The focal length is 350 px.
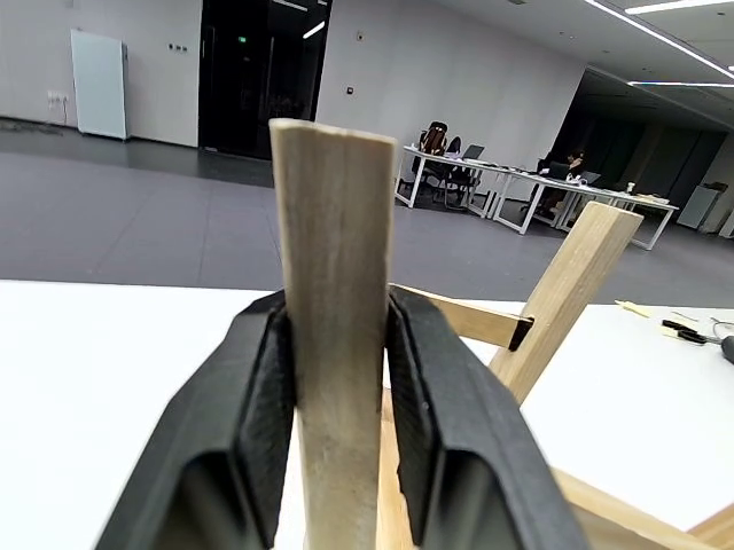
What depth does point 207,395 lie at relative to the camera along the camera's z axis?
0.06 meters

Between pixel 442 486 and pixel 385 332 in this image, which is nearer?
pixel 442 486

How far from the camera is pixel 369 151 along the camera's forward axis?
0.07 m

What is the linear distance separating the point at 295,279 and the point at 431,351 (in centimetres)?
3.2

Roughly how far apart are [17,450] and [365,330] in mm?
302

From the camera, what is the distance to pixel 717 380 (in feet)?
1.81

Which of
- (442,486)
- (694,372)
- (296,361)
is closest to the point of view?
(442,486)

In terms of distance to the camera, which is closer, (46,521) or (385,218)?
(385,218)

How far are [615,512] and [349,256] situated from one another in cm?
21.5

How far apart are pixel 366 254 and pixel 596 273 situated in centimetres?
17.5

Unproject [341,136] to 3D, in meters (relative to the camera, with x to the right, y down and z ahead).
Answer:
(-0.004, -0.029, 0.066)

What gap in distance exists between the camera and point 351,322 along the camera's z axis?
7.8 cm

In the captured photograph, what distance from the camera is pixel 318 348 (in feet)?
0.26

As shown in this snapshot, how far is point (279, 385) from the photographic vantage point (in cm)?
7.3

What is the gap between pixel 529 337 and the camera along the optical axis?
21.7 centimetres

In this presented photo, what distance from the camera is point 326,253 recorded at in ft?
0.24

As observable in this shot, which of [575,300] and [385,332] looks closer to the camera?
[385,332]

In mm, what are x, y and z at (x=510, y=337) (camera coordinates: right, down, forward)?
(95, 32, 222)

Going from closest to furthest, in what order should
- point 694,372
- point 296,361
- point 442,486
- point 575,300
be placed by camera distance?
point 442,486 → point 296,361 → point 575,300 → point 694,372

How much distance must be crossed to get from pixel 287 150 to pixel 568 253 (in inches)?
7.59

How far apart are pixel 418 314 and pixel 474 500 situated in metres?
0.04

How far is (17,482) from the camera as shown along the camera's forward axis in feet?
0.71

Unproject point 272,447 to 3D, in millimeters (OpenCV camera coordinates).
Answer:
(-18, 31, 68)
